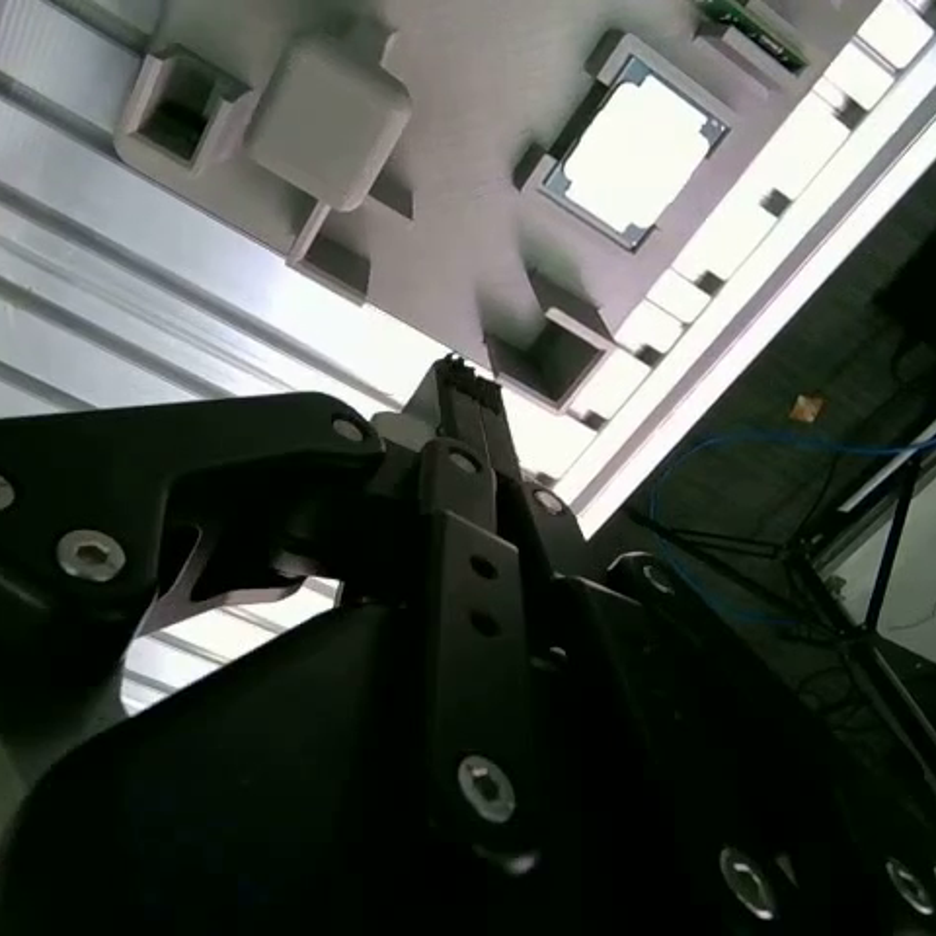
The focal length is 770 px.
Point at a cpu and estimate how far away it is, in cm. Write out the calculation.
Location: (632, 149)
Edges: (588, 123), (681, 187)
Span in the image = √((681 − 588)² + (187 − 123)²) = 113 px
Physical span ≈ 4.4 cm
Depth = focal length × physical span / span in the image = 770 × 4.4 / 113 = 30.0 cm
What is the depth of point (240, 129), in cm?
28.5
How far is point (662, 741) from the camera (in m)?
0.080
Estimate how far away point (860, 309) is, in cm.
118.6
